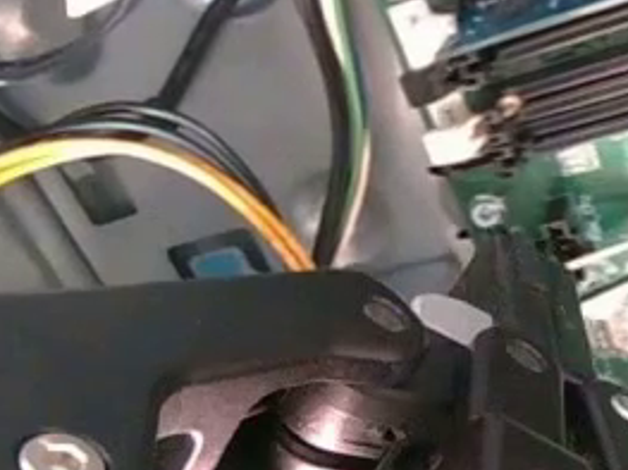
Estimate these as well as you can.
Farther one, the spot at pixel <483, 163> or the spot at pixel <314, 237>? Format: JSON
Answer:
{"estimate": "spot at pixel <314, 237>"}
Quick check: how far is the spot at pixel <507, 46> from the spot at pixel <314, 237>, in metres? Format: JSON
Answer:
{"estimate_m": 0.075}
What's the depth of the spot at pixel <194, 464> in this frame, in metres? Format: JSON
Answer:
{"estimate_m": 0.102}
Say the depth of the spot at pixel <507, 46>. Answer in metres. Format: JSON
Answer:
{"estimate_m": 0.186}
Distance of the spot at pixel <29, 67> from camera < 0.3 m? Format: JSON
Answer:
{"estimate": true}
